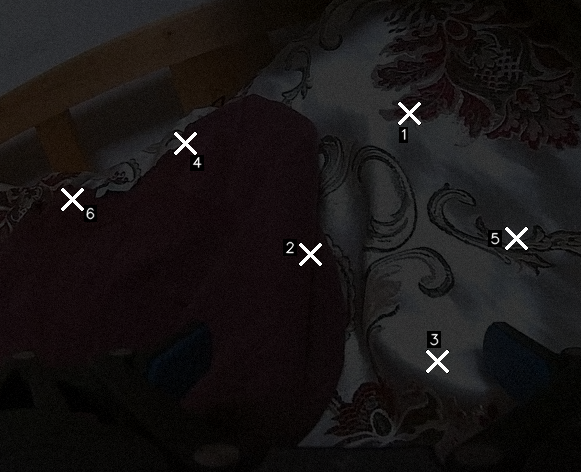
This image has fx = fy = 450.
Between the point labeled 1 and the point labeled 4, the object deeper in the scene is the point labeled 4.
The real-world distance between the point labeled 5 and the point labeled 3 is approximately 3.1 inches.
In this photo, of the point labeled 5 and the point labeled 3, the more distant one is the point labeled 5.
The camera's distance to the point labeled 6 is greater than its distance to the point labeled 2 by 7.5 inches.
